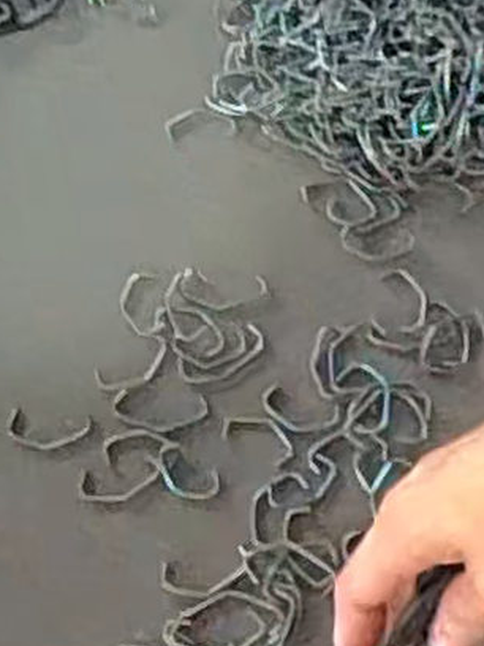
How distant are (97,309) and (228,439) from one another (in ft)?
0.28

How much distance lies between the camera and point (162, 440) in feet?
1.48

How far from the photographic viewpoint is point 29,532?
438mm

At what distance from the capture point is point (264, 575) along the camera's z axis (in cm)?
42.3

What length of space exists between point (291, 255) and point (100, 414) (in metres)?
0.11

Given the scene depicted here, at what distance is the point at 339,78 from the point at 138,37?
10.5 centimetres

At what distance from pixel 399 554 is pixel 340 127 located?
0.24 meters

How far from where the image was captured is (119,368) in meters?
0.47

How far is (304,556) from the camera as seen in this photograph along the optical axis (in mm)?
425

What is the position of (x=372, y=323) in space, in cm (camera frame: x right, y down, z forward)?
(5.8, 0.1, 46.9)

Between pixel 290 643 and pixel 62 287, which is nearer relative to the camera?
pixel 290 643

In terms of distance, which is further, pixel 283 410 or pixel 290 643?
pixel 283 410

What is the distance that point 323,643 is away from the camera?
409 mm

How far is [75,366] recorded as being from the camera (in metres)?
0.47

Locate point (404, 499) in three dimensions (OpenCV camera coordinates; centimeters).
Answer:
(5.1, 5.5, 32.8)

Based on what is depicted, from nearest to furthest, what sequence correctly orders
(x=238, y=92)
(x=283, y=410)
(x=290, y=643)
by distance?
(x=290, y=643), (x=283, y=410), (x=238, y=92)

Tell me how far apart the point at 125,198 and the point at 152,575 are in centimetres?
18.1

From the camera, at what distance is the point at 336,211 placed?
498 mm

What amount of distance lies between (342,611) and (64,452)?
0.492ft

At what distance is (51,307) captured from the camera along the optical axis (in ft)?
1.60

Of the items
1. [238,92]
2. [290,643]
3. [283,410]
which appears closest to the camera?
[290,643]

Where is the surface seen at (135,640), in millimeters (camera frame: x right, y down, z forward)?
(-42, 125, 416)
